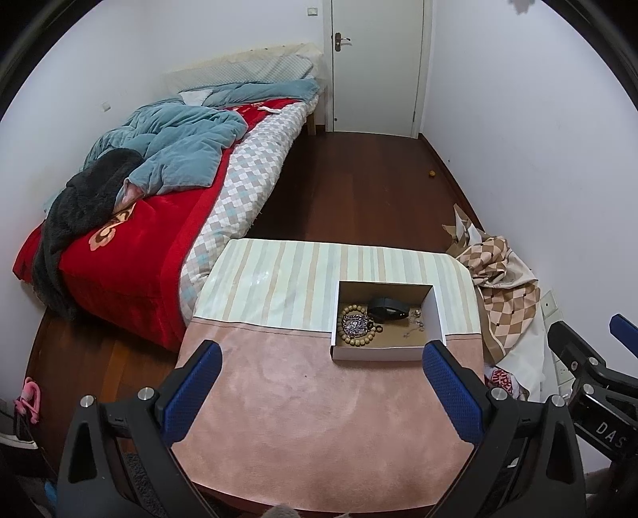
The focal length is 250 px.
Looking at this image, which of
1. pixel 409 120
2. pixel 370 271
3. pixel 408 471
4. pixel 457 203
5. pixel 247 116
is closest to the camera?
pixel 408 471

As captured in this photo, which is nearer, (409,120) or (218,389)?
(218,389)

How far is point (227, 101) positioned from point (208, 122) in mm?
992

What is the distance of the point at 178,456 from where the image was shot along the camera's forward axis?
27.6 centimetres

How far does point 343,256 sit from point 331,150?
1.640 meters

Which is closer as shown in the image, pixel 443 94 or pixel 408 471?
pixel 408 471

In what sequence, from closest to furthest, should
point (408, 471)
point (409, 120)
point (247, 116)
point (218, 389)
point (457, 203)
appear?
point (408, 471) < point (218, 389) < point (247, 116) < point (457, 203) < point (409, 120)

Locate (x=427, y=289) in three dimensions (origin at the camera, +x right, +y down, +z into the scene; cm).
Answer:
(19.6, 3.6, 42.0)

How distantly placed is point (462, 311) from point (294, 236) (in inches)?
36.57

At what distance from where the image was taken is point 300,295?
48.8cm

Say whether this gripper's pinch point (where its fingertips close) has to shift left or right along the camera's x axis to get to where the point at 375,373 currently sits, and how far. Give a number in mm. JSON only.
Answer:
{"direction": "right", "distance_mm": 93}

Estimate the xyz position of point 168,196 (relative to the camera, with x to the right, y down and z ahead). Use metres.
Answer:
(-0.490, -0.240, 0.655)

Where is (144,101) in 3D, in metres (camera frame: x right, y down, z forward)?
(-1.766, -1.697, 1.523)

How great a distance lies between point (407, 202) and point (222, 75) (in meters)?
2.003

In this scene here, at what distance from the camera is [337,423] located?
33.5 cm

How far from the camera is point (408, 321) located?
0.442 metres

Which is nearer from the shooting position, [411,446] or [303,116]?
[411,446]

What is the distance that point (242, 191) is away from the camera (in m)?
0.702

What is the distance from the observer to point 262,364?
1.307 feet

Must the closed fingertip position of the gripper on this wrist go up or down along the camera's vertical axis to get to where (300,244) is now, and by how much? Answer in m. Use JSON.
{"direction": "up", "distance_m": 0.095}

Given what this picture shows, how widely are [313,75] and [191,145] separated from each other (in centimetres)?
155.5

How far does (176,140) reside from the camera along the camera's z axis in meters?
0.787

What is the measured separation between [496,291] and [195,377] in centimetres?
98.7

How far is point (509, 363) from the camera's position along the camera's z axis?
0.601 meters

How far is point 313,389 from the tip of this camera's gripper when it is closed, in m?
0.291

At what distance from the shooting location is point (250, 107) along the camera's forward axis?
130.1 cm

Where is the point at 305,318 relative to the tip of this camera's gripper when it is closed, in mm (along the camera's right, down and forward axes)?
(-29, 55, 325)
